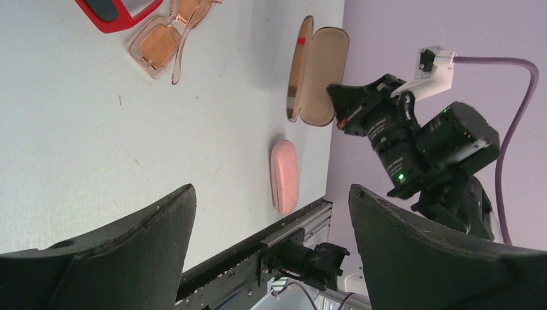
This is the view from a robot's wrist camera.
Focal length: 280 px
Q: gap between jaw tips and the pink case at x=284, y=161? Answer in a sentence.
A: Right now, the pink case is 39.7 cm from the gripper tips.
